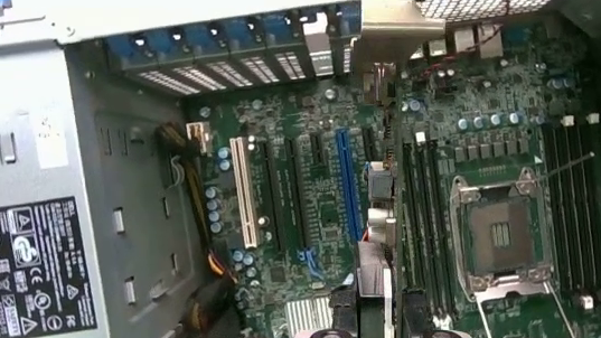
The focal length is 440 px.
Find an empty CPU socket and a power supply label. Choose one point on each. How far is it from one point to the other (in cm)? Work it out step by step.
Empty CPU socket: at (499, 231), depth ≈ 35.4 cm
Power supply label: at (35, 263), depth ≈ 20.7 cm
Offset in the image plane ≈ 26.9 cm
Depth offset = 35.4 - 20.7 = 14.7 cm
Straight-line distance = √(offset in the image plane² + depth offset²) = √(26.9² + 14.7²) = 30.7 cm
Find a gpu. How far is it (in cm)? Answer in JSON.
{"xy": [376, 270], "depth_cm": 14.5}
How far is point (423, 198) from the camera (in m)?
0.349
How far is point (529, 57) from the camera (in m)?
0.352
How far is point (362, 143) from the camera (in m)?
0.351
